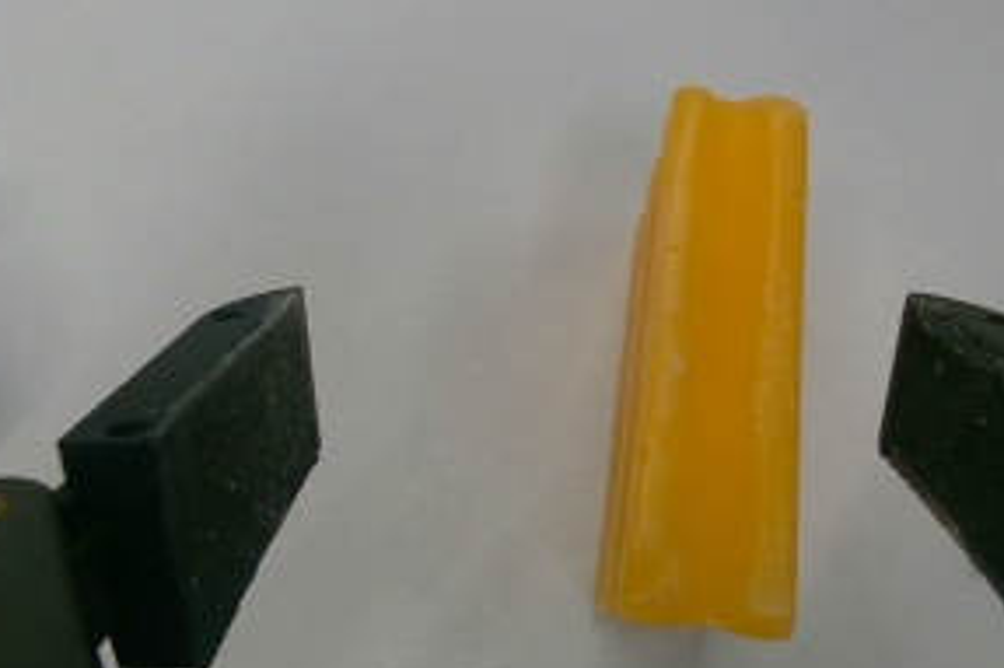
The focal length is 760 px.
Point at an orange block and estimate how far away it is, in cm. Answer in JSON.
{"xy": [697, 568], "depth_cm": 12.9}
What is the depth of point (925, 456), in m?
0.096
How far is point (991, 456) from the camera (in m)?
0.084
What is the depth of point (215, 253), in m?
0.222
